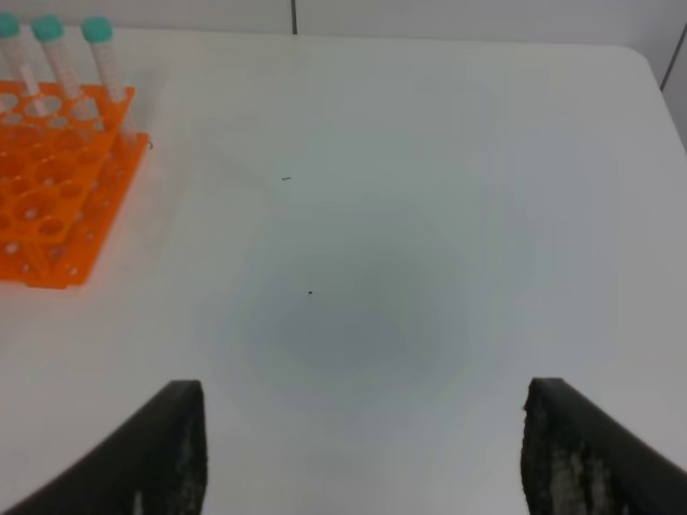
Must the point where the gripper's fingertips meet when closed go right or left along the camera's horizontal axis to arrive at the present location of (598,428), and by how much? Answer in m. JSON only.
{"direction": "right", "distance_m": 0.040}

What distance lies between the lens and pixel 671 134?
581 millimetres

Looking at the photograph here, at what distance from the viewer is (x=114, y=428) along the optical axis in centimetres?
10.2

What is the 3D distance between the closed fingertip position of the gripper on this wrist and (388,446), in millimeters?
275

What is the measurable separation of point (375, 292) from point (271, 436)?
4.94 inches

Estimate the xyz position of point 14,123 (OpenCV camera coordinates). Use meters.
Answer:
(-0.246, -0.100, 0.490)

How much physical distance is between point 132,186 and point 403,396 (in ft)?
0.91

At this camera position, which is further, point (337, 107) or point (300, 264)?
point (337, 107)

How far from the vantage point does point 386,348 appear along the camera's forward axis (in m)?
0.43

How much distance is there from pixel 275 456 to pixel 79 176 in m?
0.24

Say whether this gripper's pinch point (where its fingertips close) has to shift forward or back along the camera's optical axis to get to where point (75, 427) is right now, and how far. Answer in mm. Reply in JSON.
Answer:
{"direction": "back", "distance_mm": 23}

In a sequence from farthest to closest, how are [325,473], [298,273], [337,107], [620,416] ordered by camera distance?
[337,107]
[298,273]
[325,473]
[620,416]

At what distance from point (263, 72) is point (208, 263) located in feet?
0.80

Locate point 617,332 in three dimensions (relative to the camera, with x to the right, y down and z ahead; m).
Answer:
(0.180, 0.049, 0.437)

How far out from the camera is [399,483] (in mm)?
368

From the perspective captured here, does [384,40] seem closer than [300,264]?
No

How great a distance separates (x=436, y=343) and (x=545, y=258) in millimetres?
115

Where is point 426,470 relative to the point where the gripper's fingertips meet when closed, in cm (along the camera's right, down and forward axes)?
(4.3, 9.1, 25.3)

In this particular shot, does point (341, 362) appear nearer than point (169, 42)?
Yes

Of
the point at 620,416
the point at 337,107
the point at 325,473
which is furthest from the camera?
the point at 337,107

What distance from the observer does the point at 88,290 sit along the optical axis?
0.46m

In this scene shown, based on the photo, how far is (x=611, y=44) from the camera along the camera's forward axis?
673mm

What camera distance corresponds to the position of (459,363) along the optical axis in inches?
16.52

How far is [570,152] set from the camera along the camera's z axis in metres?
0.56

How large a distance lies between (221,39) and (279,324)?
1.197 feet

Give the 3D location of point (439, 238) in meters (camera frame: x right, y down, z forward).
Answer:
(0.070, -0.015, 0.491)

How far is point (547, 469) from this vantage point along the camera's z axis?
121 mm
